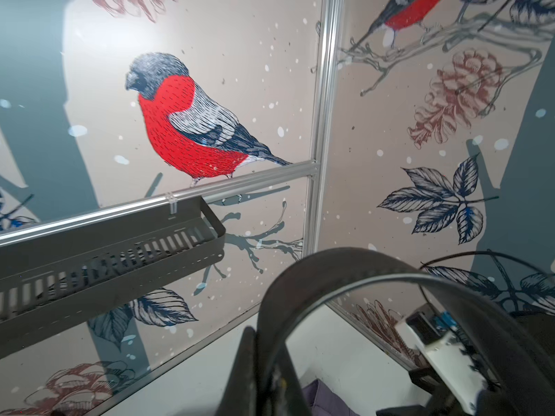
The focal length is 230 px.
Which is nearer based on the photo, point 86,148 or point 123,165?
point 86,148

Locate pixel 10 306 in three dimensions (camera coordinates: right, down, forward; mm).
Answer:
(-369, 129, 298)

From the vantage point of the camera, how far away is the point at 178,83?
1.460 feet

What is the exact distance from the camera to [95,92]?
0.365 metres

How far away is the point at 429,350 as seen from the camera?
0.276 metres

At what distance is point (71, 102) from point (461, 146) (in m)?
0.681

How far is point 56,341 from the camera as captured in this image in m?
0.435

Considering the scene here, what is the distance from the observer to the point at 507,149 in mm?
413

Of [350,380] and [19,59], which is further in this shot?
[350,380]

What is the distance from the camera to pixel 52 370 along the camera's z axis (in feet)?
1.458

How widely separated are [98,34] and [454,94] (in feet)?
2.020

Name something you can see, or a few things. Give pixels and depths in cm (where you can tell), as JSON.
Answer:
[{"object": "belt", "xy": [343, 265]}, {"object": "black basket", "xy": [73, 252], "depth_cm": 36.6}]

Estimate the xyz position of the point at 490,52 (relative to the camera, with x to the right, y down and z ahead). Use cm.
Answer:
(33.8, -23.3, 39.6)

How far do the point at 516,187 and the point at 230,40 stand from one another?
0.582m

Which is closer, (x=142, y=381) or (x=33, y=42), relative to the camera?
(x=33, y=42)

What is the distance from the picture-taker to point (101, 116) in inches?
14.93

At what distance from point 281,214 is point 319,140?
0.241 meters

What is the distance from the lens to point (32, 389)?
1.405 ft
